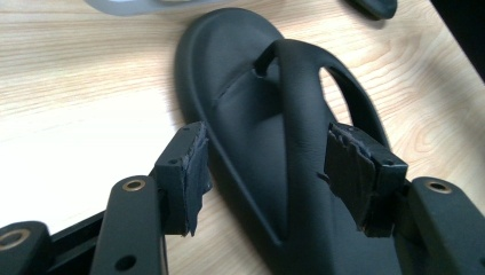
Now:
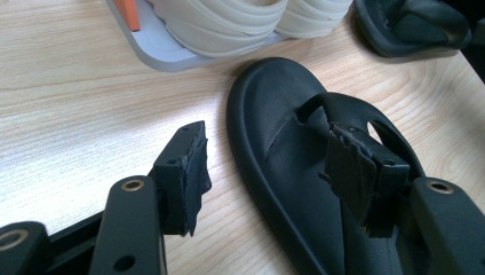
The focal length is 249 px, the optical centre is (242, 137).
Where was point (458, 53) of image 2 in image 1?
[443, 27]
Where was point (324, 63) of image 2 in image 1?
[296, 24]
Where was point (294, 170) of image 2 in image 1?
[245, 121]
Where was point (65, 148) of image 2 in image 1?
out of view
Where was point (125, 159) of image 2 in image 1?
[55, 98]
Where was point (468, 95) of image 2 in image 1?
[452, 72]
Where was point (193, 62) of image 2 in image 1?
[146, 7]
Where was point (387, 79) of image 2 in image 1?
[364, 47]
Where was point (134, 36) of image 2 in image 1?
out of view
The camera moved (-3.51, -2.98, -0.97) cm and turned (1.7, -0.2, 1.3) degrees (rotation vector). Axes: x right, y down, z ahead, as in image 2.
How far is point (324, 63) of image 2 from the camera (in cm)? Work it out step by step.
In image 1: (296, 24)
Lens distortion: small
With the camera's turn undone = (296, 24) rotated by (-1.7, 0.2, -1.3) degrees = (294, 32)
Shift in y = 32 − 63 = -31 px
Pixels from centre = 32 − 137 = -105 px
Depth = (focal length × move down − pixels from centre × move ahead) / shift = (249 × (-2.98) − (-105) × (-0.97)) / (-31) = (-742.02 − 101.85) / (-31) = -843.87 / (-31) = 27.2 cm
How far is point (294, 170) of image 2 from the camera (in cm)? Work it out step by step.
In image 1: (245, 121)
Lens distortion: small
With the camera's turn undone = (245, 121) rotated by (-1.7, 0.2, -1.3) degrees = (246, 128)
Shift in x = 246 − 294 = -48 px
Pixels from centre = 246 − 242 = 4 px
Depth = (focal length × move right − pixels from centre × move ahead) / shift = (249 × (-3.51) − 4 × (-0.97)) / (-48) = (-873.99 − (-3.88)) / (-48) = -870.11 / (-48) = 18.1 cm
